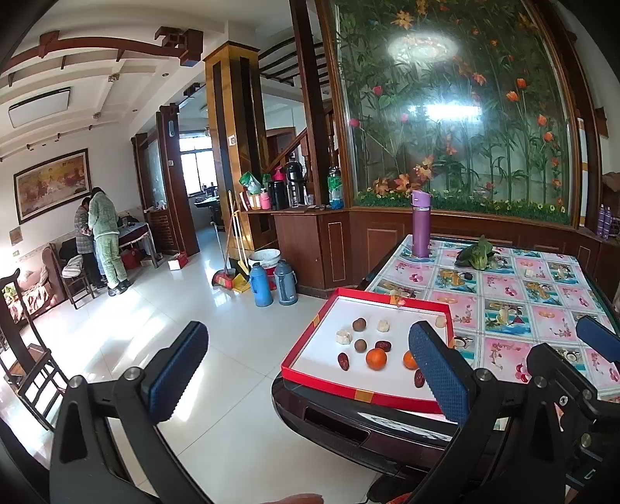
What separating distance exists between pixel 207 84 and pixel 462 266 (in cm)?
275.7

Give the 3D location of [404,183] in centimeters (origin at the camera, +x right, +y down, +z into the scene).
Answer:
(66.4, -49.5, 149.1)

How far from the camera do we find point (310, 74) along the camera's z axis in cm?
151.6

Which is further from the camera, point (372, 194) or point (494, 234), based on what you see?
point (372, 194)

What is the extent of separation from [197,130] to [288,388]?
5878 millimetres

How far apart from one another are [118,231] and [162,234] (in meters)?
1.290

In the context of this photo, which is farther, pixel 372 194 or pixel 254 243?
pixel 254 243

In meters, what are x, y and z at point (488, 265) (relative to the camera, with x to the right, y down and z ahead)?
(0.595, 0.032, 0.617)

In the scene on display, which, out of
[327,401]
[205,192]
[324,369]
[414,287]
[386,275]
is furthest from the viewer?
[205,192]

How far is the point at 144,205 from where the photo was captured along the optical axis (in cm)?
396.3

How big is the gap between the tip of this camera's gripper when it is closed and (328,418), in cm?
25.9

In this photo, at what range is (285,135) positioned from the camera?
18.403ft

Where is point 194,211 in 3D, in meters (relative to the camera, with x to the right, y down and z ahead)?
(-2.287, -0.893, 4.380)

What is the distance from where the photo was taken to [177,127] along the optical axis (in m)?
2.970

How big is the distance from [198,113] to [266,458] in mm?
5507

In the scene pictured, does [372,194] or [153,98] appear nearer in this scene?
[372,194]

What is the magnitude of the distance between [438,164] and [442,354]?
164.5 centimetres

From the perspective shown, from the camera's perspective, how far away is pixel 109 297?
2356mm

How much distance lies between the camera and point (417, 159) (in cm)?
140.4

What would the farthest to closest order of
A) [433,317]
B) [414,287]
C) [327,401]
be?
[414,287] > [433,317] > [327,401]

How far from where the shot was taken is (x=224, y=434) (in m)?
0.878

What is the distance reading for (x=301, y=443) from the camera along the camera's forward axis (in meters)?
0.837

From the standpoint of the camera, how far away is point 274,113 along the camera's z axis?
209.06 inches

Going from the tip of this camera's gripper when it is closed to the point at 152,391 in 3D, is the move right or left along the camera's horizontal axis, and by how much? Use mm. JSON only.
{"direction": "left", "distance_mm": 51}

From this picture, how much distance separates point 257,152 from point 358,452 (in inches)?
95.47

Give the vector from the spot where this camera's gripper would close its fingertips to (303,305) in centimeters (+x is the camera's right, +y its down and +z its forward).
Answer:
(-3.2, 37.8, 181.3)

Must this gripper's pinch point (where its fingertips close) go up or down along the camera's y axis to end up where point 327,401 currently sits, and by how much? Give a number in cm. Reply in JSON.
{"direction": "down", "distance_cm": 18.2}
